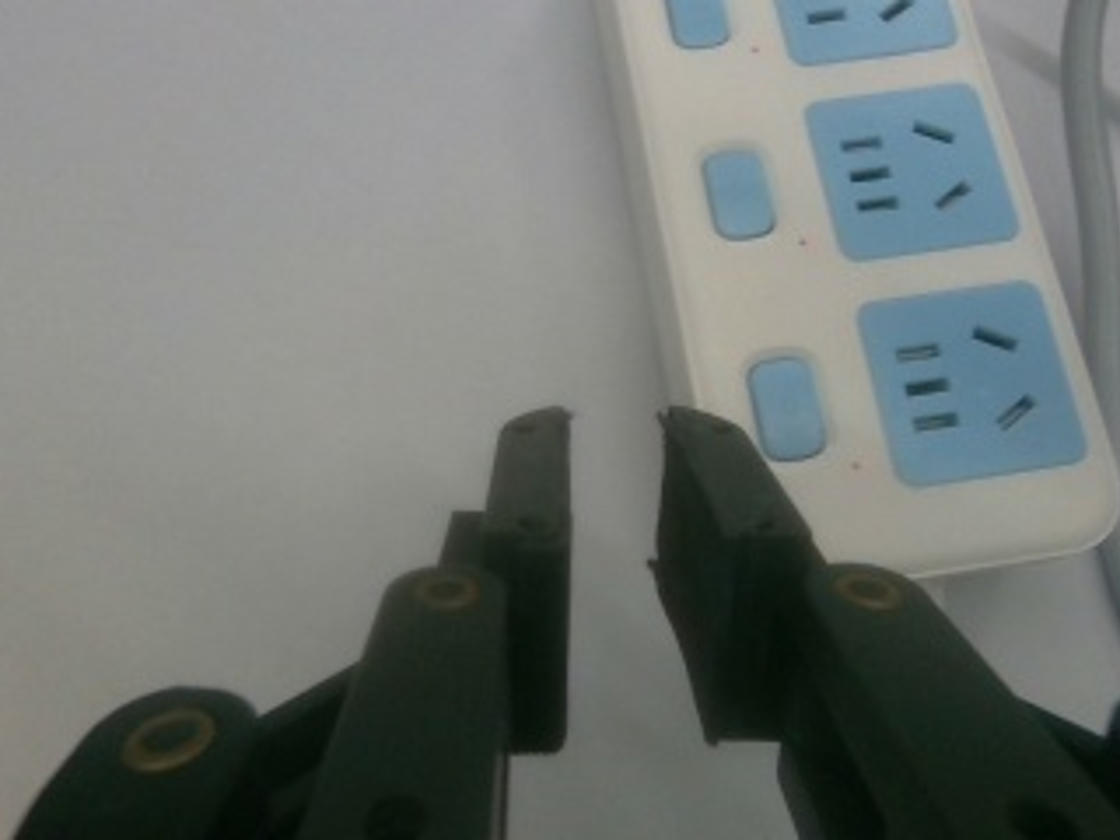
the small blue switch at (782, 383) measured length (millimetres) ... 18
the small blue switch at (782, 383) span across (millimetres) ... 11
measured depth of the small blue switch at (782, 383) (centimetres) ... 13
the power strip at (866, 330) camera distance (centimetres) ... 13
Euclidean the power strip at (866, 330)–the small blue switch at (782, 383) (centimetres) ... 2
